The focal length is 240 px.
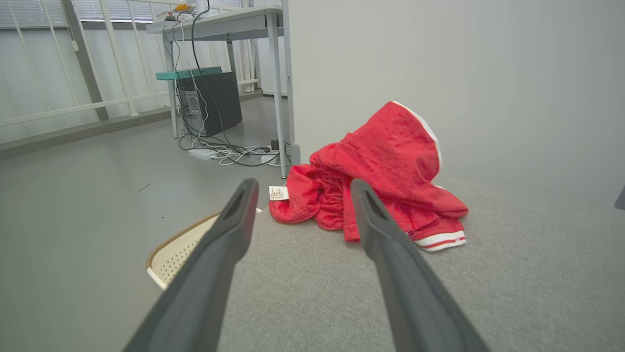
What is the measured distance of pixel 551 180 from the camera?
23.36 inches

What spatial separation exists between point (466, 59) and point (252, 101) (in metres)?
2.853

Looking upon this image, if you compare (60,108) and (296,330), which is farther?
(60,108)

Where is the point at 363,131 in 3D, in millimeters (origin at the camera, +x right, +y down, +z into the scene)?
(64, -56, 302)

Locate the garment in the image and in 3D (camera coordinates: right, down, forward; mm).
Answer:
[391,166], at (91, -11, 279)

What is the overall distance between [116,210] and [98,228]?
120 millimetres

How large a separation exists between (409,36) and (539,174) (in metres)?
0.496

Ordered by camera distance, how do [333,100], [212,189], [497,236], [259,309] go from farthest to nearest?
[212,189] → [333,100] → [497,236] → [259,309]

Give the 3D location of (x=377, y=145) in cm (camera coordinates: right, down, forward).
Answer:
(7.8, -3.6, 28.8)

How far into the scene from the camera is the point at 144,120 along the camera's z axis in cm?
238.7

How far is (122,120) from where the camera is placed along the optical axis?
222.5 centimetres

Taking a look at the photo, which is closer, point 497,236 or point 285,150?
point 497,236

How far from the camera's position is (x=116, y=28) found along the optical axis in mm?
1957

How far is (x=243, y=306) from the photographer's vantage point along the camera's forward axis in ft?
0.775

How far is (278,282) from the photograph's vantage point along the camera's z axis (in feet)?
0.847

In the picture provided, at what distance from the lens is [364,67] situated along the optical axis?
74.3cm

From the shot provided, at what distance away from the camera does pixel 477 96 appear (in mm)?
615

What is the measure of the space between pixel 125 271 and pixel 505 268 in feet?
3.274
